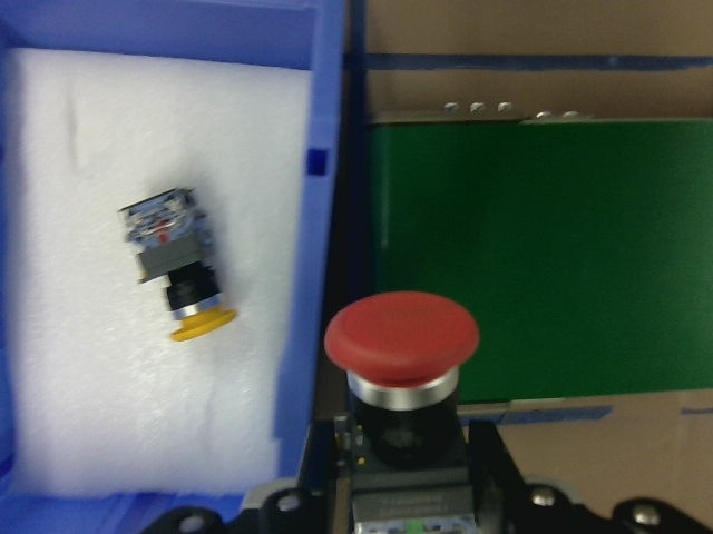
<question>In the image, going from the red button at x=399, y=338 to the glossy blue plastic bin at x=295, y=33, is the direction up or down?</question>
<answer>up</answer>
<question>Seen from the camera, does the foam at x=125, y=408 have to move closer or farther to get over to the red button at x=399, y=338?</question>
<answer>closer</answer>
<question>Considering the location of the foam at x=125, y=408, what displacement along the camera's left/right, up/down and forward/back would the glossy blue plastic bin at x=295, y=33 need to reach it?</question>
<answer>left by 11.1 cm, down by 19.9 cm, forward by 6.2 cm</answer>
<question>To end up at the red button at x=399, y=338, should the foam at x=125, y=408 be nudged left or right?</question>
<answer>right</answer>
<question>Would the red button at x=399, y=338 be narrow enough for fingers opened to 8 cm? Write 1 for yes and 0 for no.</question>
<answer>1</answer>
